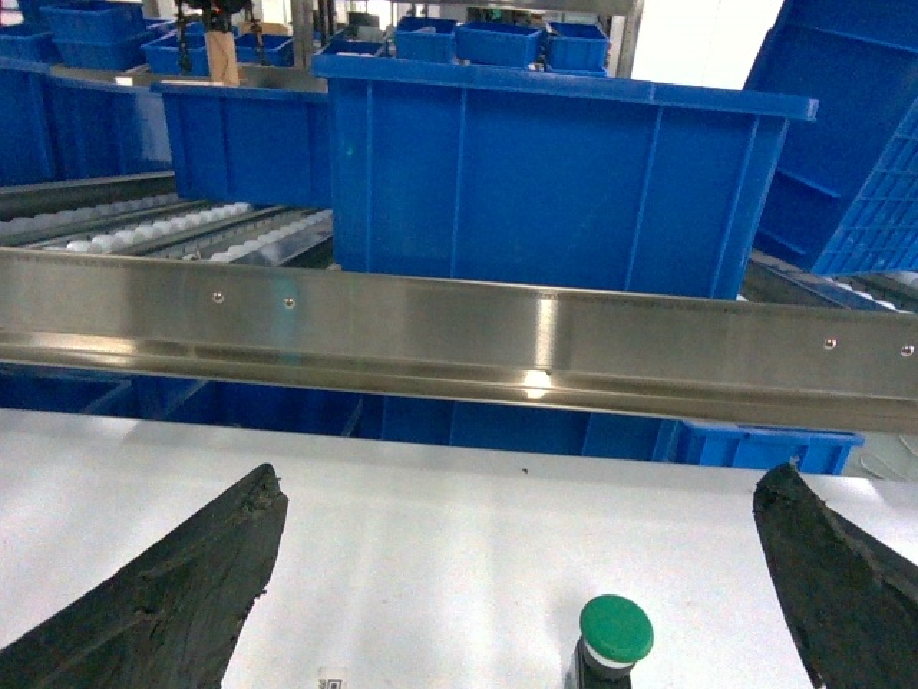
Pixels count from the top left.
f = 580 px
In the camera picture, the vertical way to aim at the green button located at (616, 632) is down.
The forward distance from the fingertips along the tool axis to the green button located at (616, 632) is 0.107 meters.
The side offset from the fingertips to the green button located at (616, 632) works out to 0.063 meters right.
